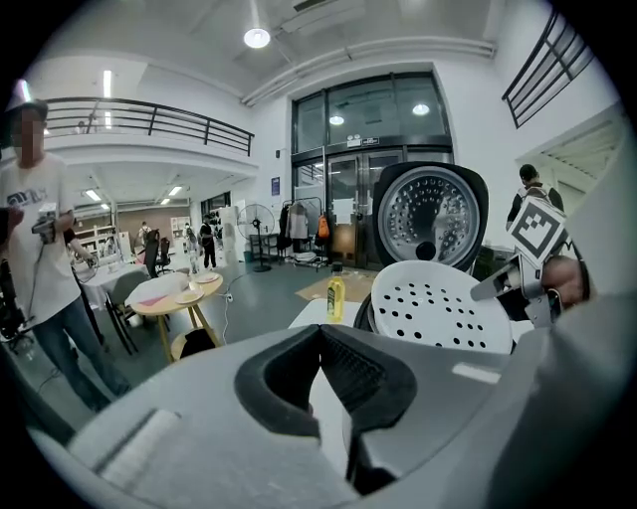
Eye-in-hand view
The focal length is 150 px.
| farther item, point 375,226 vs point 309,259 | point 309,259 |
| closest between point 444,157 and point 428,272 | point 428,272 |
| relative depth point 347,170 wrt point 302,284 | 0.41 m |
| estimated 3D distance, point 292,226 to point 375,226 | 3.00 m |
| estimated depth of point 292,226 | 3.19 m |
